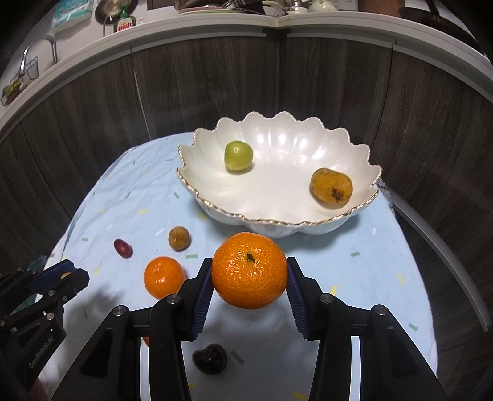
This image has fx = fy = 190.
Q: To line the spotted yellow fruit at pixel (x=330, y=185) up horizontally with the green round fruit at pixel (x=238, y=156) in the image, which way should it slide, right or left? Answer in JSON.
A: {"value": "left"}
Q: With fake shallow focus locked on the nearest part of the scene, which of the mandarin at pixel (x=249, y=270) or the green round fruit at pixel (x=238, y=156) would look softer? Answer in JSON.
A: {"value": "the green round fruit"}
Q: Once the picture is rotated 180 degrees, which would have the larger top-origin y pixel value, the spotted yellow fruit at pixel (x=330, y=185) or the mandarin at pixel (x=249, y=270)? Answer in JSON.
A: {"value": "the spotted yellow fruit"}
Q: Reading the scene right to left like a line of text, which comes first, the spotted yellow fruit at pixel (x=330, y=185) or the mandarin at pixel (x=249, y=270)? Answer in JSON.
A: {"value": "the spotted yellow fruit"}
